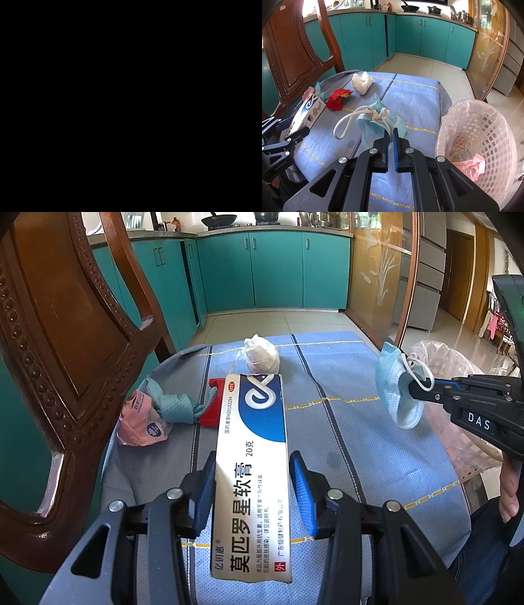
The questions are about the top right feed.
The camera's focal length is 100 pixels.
What's the range from the camera to the red wrapper @ (x=336, y=100)? No need to be exact. Say it as you would aloud.

two hundred thirty-eight millimetres

Tell me how far into the scene the blue cloth @ (x=417, y=104) sits, measured from the camera. No need to be exact. Say it as you would aloud.

two hundred fifty-one millimetres

Given the blue face mask @ (x=374, y=125) and the white wad @ (x=361, y=82), return the one closer to the camera.

the blue face mask

